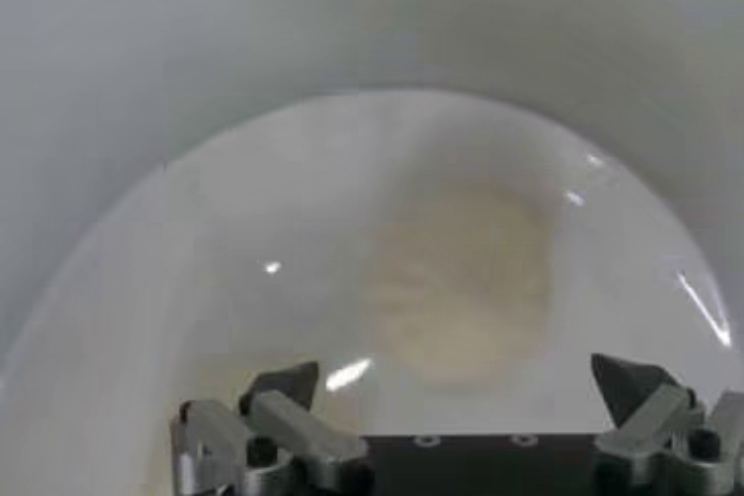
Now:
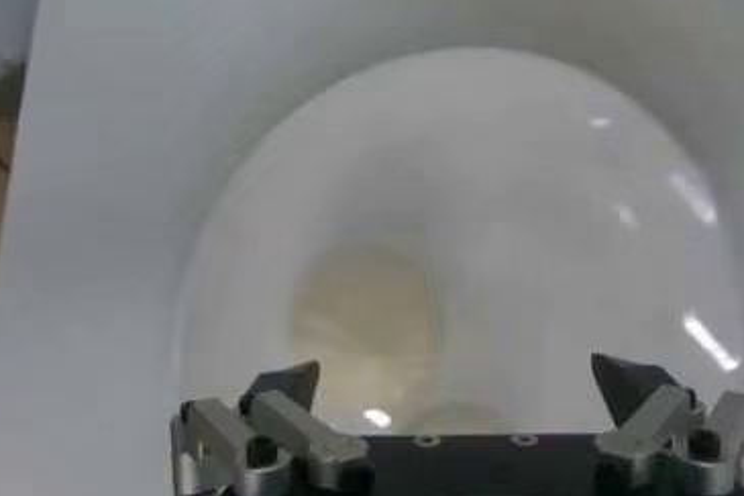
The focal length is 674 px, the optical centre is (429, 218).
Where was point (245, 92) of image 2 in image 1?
[89, 154]
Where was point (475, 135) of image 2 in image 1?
[406, 206]
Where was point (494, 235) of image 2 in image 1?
[434, 335]
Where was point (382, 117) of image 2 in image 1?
[274, 187]
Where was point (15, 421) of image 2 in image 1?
out of view
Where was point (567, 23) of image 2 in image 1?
[526, 57]
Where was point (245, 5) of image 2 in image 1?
[88, 36]
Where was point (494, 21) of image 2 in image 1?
[430, 55]
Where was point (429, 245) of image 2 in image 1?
[346, 353]
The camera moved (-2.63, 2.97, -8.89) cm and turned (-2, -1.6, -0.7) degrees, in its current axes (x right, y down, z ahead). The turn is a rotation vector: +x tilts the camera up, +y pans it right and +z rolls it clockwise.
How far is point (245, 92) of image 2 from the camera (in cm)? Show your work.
In image 1: (89, 154)
Lens distortion: small
Corrected for the turn = (89, 154) rotated by (2, 1.6, 0.7) degrees = (112, 127)
Disparity in x = 112 - 245 = -133 px
Pixels from centre = 112 - 429 = -317 px
Depth = (focal length · move right - pixels from centre · move ahead) / disparity = (674 · (-2.63) - (-317) · (-8.89)) / (-133) = (-1772.62 - 2818.13) / (-133) = -4590.75 / (-133) = 34.5 cm
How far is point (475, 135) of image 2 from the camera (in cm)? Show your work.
In image 1: (406, 206)
Lens distortion: small
Corrected for the turn = (406, 206) rotated by (2, 1.6, 0.7) degrees = (425, 182)
Disparity in x = 425 - 475 = -50 px
Pixels from centre = 425 - 429 = -4 px
Depth = (focal length · move right - pixels from centre · move ahead) / disparity = (674 · (-2.63) - (-4) · (-8.89)) / (-50) = (-1772.62 - 35.56) / (-50) = -1808.18 / (-50) = 36.2 cm
